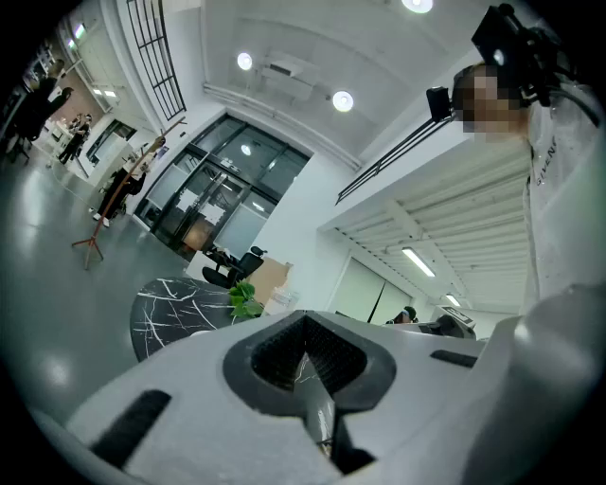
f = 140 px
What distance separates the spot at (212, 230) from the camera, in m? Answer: 3.295 meters
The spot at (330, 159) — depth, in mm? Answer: 4061 millimeters
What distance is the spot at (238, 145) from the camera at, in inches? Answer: 146.7 inches
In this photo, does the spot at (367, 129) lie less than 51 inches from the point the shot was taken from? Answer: No
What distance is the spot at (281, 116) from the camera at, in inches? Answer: 135.8 inches
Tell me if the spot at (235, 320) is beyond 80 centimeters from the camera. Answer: No
